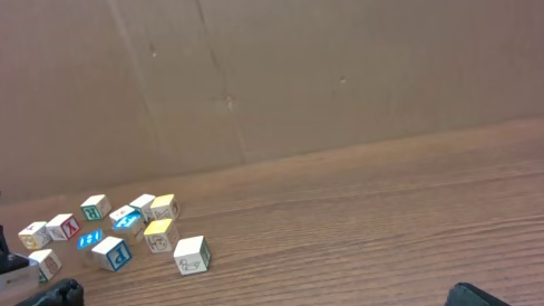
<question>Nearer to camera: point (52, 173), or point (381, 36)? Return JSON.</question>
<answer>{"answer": "point (381, 36)"}</answer>
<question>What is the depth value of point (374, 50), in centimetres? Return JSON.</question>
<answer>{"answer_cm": 56.3}</answer>
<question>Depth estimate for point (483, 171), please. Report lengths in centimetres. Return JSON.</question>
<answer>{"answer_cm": 45.9}</answer>
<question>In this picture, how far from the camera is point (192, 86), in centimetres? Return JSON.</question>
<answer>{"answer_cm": 62.0}</answer>
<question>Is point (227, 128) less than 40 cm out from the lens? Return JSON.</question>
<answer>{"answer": false}</answer>
